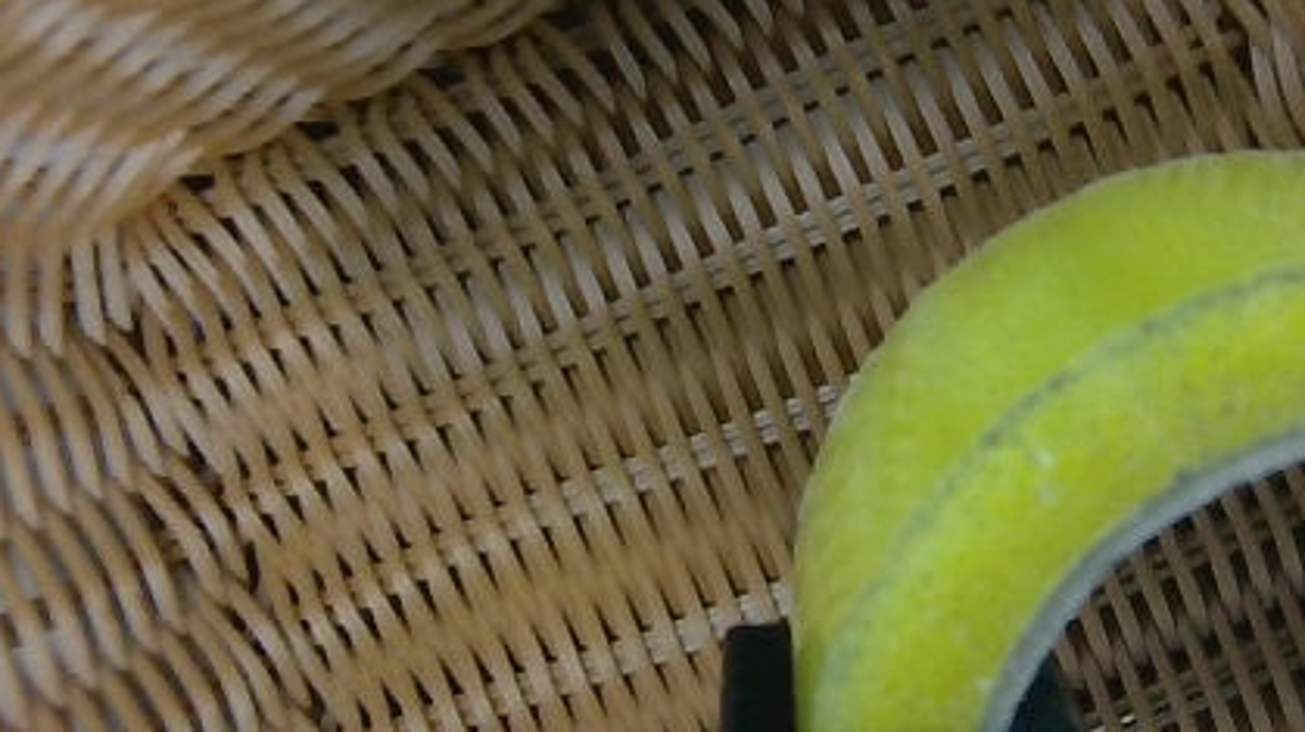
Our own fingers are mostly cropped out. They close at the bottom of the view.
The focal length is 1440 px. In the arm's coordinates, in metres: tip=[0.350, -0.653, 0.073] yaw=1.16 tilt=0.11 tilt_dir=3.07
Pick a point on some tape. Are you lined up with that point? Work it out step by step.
Tape: at (1191, 328)
Going straight down, the gripper lands at: (880, 720)
Error right in the image ≈ 0.025 m
Error up in the image ≈ 0.047 m
Image right, in the arm's axes = (cos(yaw), sin(yaw)) = (cos(1.16), sin(1.16)) = (0.399, 0.917)
Image up, in the arm's axes = (-sin(yaw), cos(yaw)) = (-0.917, 0.399)
Move = error right * image right + error up * image up = 0.025 * (0.399, 0.917) + 0.047 * (-0.917, 0.399) = (-0.033, 0.042) m
Goal = tip + move = (0.350, -0.653) + (-0.033, 0.042) = (0.317, -0.611) m
Distance to move = sqrt((-0.033)^2 + 0.042^2) = 0.053 m
Lined up (within 0.02 m)? 0.053 >= 0.02, so no
